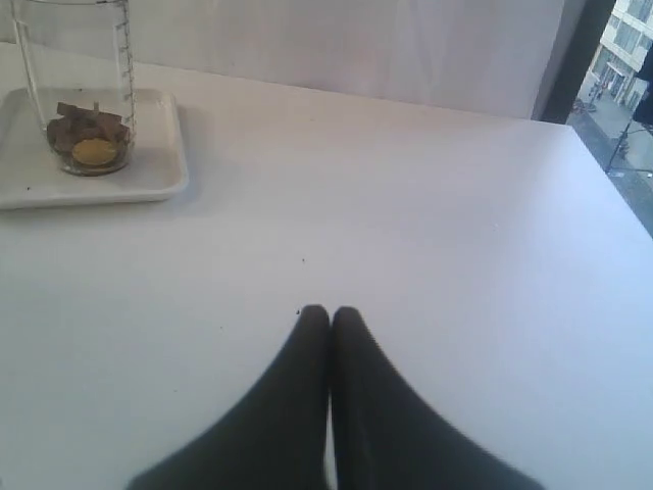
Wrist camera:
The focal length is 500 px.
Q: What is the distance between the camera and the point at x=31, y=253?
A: Maybe 0.360 metres.
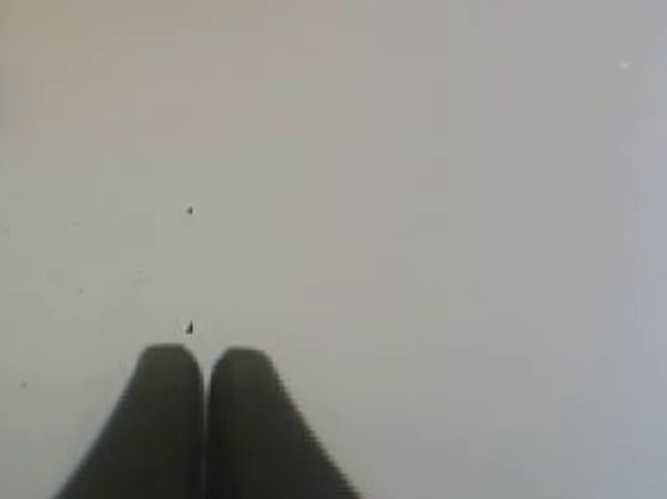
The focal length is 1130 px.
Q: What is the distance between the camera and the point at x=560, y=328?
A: Maybe 0.371 metres.
